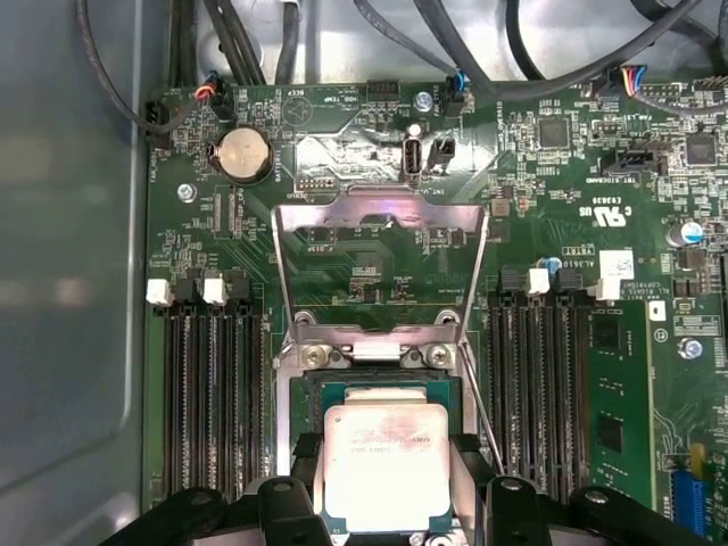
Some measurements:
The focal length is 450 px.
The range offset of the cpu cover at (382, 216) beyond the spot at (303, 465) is 4.9 centimetres.
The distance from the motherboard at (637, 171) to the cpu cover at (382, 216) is 10.2 centimetres.
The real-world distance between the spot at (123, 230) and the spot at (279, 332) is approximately 6.9 centimetres.
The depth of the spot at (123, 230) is 16.7 centimetres.
